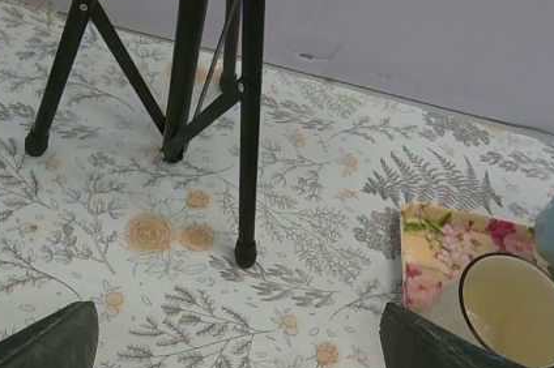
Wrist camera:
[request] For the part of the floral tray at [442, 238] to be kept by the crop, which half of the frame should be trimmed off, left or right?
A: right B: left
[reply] B
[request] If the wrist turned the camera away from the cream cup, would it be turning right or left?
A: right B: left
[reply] B
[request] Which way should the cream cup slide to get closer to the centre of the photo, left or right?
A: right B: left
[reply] B
